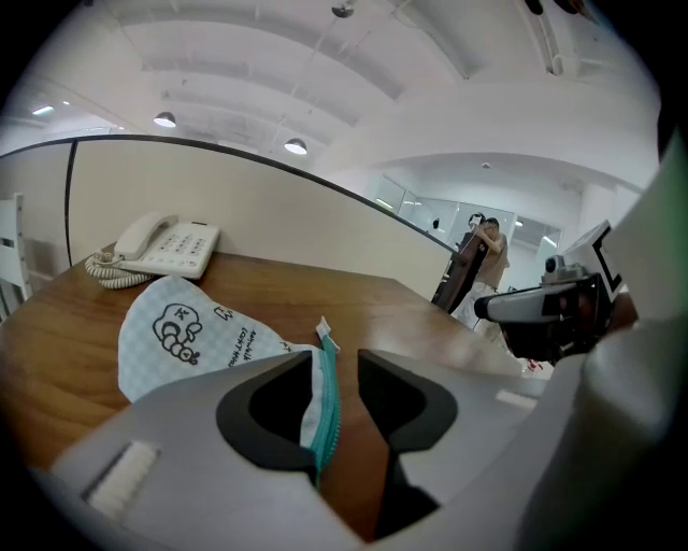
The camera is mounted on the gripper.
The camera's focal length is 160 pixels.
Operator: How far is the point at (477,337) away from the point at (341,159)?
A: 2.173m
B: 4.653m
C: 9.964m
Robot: B: 4.653m
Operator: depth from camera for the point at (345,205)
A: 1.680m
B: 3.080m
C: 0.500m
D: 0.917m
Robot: C: 0.500m
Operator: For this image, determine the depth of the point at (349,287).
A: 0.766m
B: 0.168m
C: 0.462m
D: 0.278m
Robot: C: 0.462m
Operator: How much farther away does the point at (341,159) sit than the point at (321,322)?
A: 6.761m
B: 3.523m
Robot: B: 3.523m
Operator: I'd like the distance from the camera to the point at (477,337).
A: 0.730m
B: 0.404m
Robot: B: 0.404m
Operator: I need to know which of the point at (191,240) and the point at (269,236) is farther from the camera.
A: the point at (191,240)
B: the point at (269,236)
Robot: B: the point at (269,236)
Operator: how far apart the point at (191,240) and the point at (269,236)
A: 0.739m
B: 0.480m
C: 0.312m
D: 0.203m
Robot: D: 0.203m
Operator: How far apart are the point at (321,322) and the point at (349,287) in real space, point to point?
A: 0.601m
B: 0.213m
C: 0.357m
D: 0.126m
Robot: B: 0.213m
